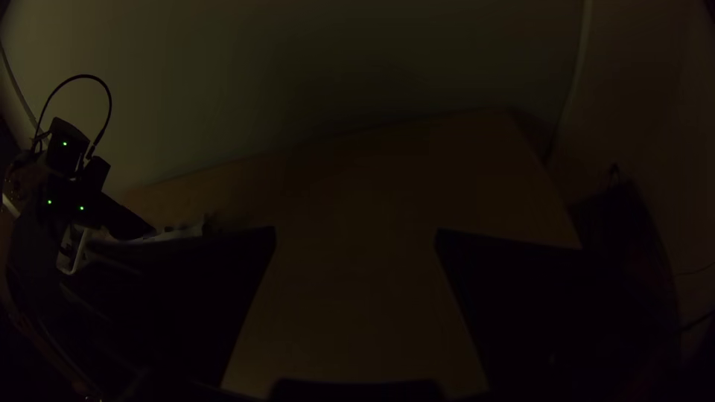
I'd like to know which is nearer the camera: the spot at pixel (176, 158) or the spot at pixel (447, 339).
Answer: The spot at pixel (447, 339)
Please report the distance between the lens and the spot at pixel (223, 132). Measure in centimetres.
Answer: 54.3 cm
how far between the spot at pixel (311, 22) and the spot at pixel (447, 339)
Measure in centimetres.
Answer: 51.6 cm
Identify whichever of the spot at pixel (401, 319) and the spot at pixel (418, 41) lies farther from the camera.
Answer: The spot at pixel (418, 41)
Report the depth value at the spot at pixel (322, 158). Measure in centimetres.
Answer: 50.9 cm
